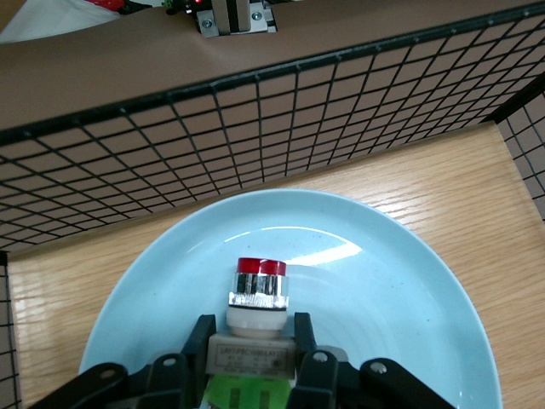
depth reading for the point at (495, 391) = 15 cm
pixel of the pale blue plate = (400, 290)
